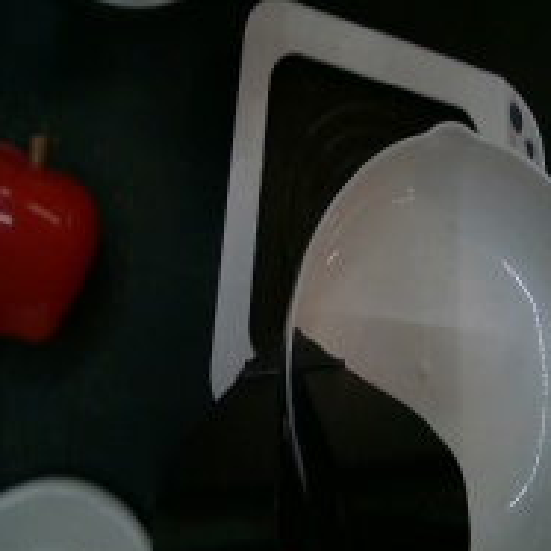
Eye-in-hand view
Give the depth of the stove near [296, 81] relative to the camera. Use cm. 21.5 centimetres
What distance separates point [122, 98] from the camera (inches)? 7.7 inches
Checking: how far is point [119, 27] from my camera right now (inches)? 7.9 inches
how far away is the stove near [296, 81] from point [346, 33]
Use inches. 1.3 inches
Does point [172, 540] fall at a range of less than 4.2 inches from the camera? yes
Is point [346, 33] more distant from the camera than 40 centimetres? no
